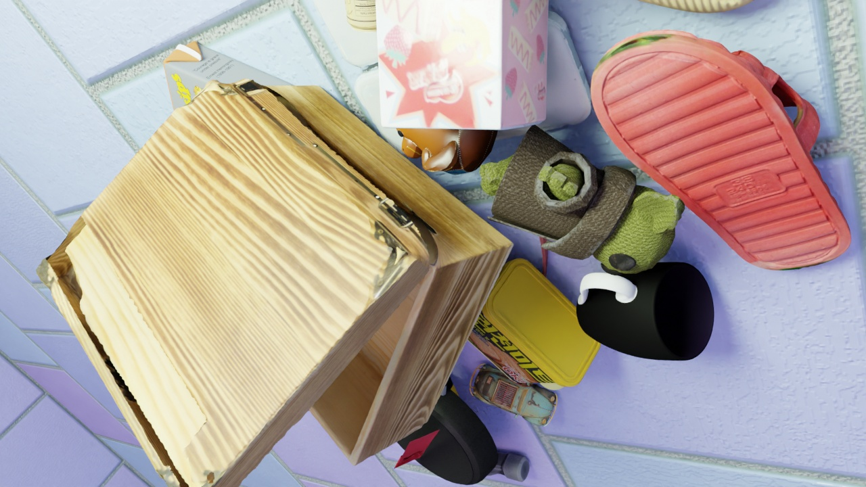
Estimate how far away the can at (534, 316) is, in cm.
64.8
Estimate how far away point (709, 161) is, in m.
0.402
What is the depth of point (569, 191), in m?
0.444
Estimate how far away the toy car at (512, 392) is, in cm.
76.9
